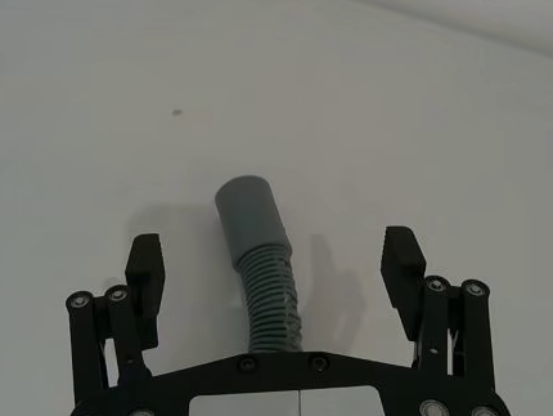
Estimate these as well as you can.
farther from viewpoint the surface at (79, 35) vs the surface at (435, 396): surface at (79, 35)
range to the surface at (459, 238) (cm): 25.5
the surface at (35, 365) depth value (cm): 19.7
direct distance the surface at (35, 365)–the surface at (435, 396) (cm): 15.7
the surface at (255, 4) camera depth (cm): 33.6
